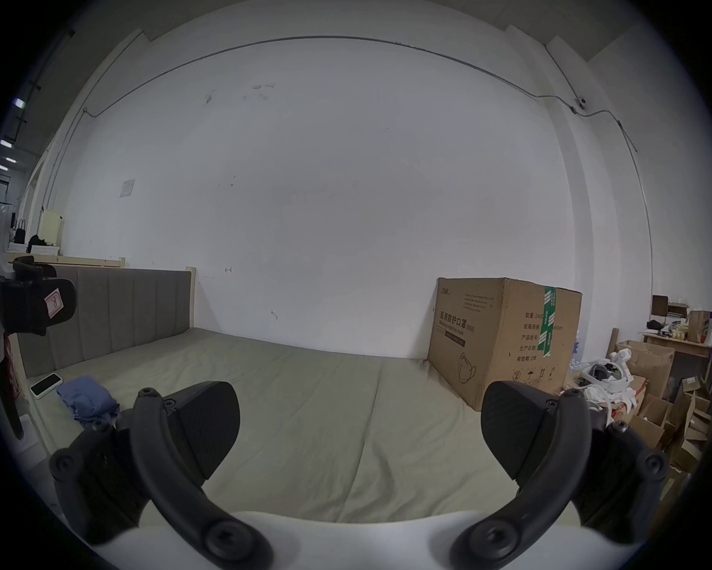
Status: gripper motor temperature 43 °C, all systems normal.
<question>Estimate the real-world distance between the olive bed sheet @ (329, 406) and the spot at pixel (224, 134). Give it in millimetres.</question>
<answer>1798 millimetres</answer>
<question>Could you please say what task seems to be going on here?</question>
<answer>Unclear; the open gripper isn't holding anything</answer>
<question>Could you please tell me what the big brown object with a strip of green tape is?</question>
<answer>A cardboard box</answer>
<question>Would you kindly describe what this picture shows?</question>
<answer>A black two-fingered gripper is held over a bed with a greenish sheet, with a folded blue cloth and a phone on the left, a large cardboard box on the right, and a white wall behind.</answer>
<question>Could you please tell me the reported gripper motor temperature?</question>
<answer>The gripper motor temperature is 43 °C.</answer>
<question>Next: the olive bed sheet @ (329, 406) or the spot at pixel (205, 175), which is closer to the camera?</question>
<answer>the olive bed sheet @ (329, 406)</answer>
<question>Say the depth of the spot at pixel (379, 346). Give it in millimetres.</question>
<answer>1228 millimetres</answer>
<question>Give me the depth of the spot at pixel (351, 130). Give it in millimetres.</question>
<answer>1184 millimetres</answer>
